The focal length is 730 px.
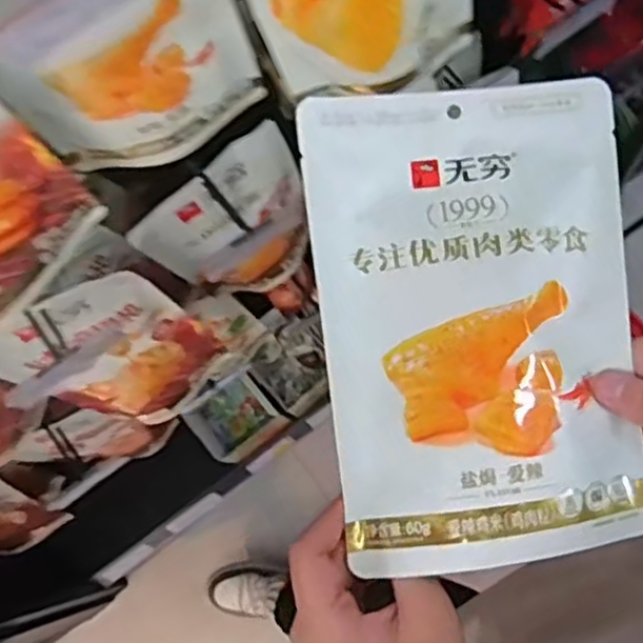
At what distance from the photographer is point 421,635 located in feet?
1.199

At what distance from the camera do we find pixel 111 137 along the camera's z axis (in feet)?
1.924

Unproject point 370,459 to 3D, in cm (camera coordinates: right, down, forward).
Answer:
(2.7, 7.1, 37.5)

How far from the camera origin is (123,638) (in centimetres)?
172.0

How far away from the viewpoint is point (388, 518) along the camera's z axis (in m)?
0.370

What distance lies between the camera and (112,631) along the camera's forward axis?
1.710 metres

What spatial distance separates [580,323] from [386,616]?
0.591ft

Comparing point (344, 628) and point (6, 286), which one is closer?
point (344, 628)

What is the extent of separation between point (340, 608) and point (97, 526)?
108.4cm

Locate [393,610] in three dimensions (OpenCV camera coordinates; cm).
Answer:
(3.8, 14.6, 36.6)

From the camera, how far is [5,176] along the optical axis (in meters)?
0.527

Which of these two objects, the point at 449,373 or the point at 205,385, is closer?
the point at 449,373

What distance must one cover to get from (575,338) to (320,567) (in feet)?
0.574

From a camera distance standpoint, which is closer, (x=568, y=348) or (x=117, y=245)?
(x=568, y=348)

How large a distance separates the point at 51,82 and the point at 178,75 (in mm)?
84

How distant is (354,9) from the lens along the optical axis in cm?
51.5

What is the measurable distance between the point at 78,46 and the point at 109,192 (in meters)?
0.344

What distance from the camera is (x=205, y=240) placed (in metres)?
0.811

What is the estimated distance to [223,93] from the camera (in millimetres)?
598

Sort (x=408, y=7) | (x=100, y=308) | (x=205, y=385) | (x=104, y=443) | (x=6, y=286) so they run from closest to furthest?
1. (x=408, y=7)
2. (x=6, y=286)
3. (x=100, y=308)
4. (x=205, y=385)
5. (x=104, y=443)

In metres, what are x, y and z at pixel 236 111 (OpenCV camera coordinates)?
(-0.066, -0.175, 0.625)

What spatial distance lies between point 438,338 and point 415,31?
281 millimetres

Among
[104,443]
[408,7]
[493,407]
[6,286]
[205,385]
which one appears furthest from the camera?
[104,443]
